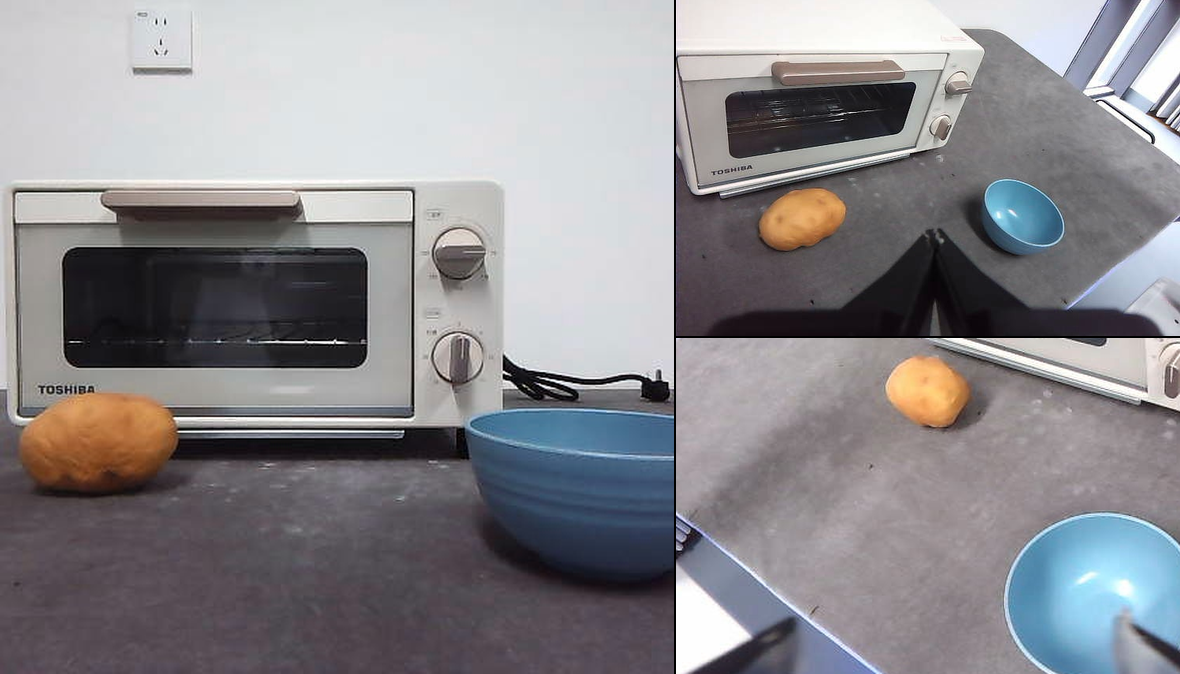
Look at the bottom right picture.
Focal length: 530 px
Does the orange-brown potato @ [927, 389] or the empty blue bowl @ [1103, 596] sit farther from the camera? -> That's the orange-brown potato.
Can you estimate how wide the orange-brown potato @ [927, 389] actually is, in cm? -> Best guess: 8.1 centimeters.
